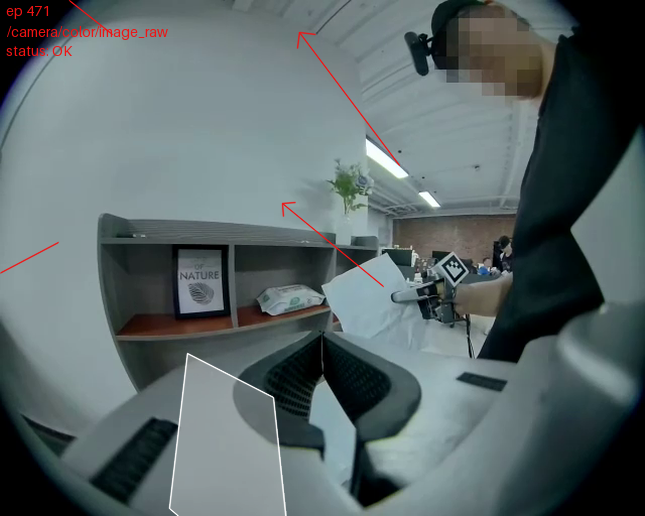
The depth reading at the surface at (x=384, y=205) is 3944 mm.
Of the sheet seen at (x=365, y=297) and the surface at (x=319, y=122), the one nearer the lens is the sheet seen at (x=365, y=297).
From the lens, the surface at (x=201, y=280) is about 359 mm away.
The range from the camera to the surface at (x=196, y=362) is 359 mm.
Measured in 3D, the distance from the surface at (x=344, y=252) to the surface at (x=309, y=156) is 449 mm.
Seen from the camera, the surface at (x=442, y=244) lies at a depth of 3865 mm.
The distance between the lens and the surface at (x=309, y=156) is 566 mm.
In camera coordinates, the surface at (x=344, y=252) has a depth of 710 mm.
